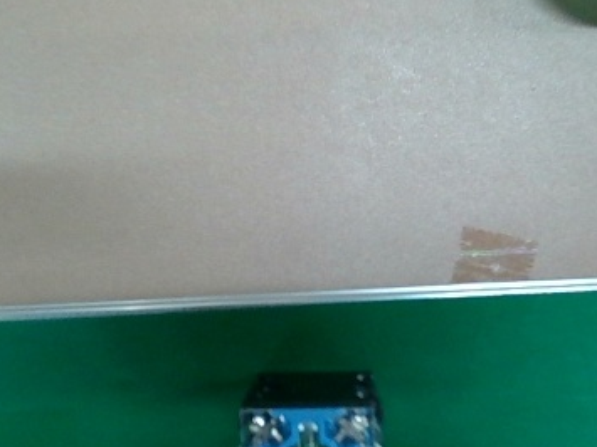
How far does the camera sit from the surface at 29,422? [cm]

approx. 18.9 cm

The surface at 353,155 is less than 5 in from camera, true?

no

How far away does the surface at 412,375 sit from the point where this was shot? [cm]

approx. 17.8 cm

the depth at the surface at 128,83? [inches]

approx. 10.1 in

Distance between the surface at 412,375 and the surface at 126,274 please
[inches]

approx. 5.0 in

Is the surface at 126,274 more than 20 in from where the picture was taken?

no

